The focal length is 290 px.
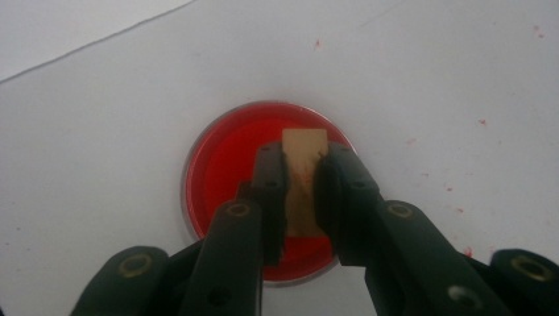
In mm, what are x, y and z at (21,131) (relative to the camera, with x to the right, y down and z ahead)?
(-116, -12, 129)

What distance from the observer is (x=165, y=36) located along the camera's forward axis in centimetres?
14.9

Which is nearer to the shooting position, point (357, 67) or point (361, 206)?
point (361, 206)

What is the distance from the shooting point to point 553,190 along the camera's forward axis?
0.505 ft

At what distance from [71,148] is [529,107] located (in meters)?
0.24

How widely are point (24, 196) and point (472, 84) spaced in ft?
0.77

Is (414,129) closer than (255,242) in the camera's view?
No

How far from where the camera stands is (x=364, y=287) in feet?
0.42

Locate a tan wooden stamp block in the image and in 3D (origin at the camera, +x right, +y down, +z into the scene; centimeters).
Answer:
(303, 173), at (0.8, 0.5, 9.5)

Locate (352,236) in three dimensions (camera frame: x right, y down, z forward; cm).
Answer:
(2.0, 2.1, 7.7)

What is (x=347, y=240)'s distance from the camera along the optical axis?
78 mm

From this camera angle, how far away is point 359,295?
128 millimetres

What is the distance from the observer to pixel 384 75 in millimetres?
159

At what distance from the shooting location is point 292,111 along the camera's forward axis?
0.428 ft

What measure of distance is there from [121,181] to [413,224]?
4.71 inches

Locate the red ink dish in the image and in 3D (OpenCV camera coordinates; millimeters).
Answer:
(220,171), at (-25, 6, 122)

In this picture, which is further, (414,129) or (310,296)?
(414,129)

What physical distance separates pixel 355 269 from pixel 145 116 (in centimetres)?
12.2

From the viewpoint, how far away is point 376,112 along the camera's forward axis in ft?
0.50
